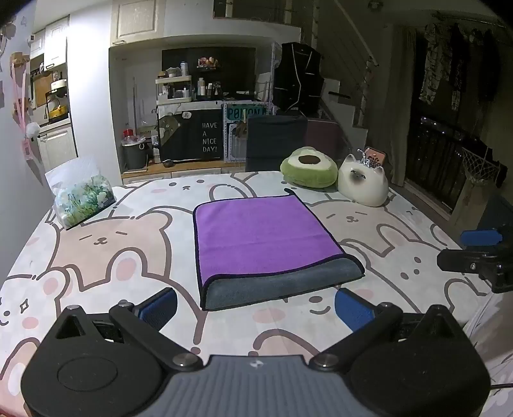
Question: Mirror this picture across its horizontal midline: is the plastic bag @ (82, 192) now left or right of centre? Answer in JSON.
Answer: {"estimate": "left"}

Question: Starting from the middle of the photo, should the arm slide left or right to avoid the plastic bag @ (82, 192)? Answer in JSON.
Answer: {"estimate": "right"}

